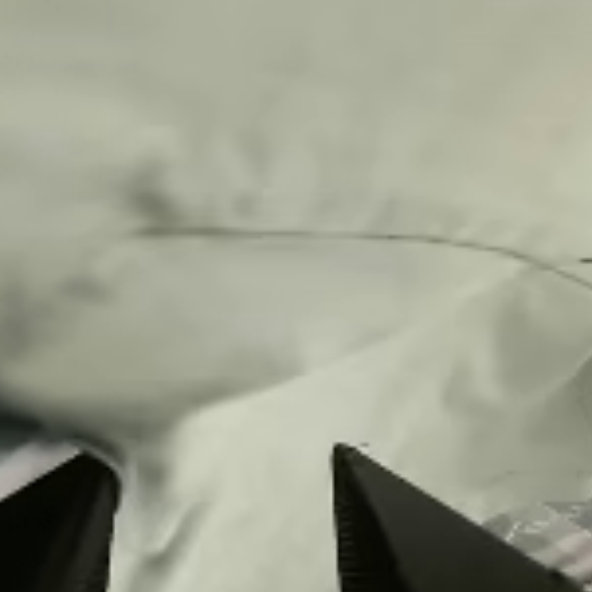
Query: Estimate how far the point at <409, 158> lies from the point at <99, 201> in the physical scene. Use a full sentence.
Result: The distance of the point at <99, 201> from the point at <409, 158> is about 6.1 cm.
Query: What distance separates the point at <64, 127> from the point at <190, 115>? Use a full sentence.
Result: The segment joining the point at <64, 127> and the point at <190, 115> has a length of 2.0 cm.
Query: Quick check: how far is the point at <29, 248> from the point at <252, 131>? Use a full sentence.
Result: Taking depth into account, the point at <29, 248> and the point at <252, 131> are 3.8 cm apart.
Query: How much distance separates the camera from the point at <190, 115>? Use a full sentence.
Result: The point at <190, 115> appears at a camera distance of 13.6 cm.
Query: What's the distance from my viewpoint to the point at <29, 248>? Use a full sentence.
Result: The picture puts the point at <29, 248> at a depth of 13.3 cm.
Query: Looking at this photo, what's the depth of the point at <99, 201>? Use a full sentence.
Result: From the viewpoint of this photo, the point at <99, 201> is 13.6 cm away.
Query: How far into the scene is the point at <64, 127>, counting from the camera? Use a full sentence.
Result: Along the camera's viewing axis, the point at <64, 127> is 12.5 cm out.
